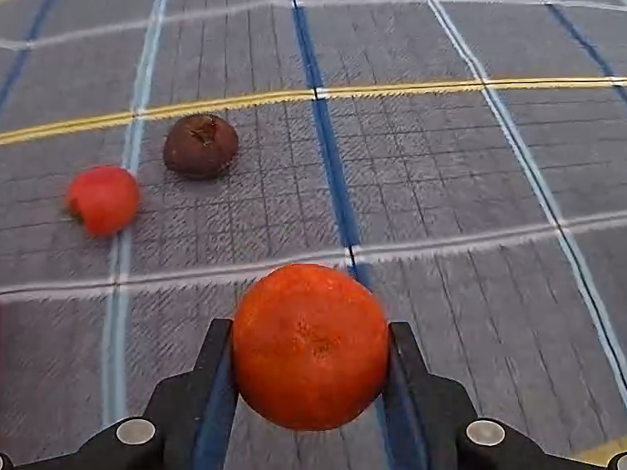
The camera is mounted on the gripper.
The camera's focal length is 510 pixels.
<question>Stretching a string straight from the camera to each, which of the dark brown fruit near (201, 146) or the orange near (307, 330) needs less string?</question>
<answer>the orange</answer>
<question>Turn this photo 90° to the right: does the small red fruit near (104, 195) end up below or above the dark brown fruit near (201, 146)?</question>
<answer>above</answer>
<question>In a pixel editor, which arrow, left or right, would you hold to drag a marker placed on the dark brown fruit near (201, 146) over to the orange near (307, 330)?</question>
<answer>right</answer>
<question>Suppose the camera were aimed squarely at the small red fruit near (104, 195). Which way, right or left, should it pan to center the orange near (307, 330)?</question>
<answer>right</answer>
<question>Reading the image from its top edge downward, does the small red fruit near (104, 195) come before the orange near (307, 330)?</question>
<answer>yes</answer>
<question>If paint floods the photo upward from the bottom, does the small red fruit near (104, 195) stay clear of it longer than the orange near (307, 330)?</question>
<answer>yes</answer>
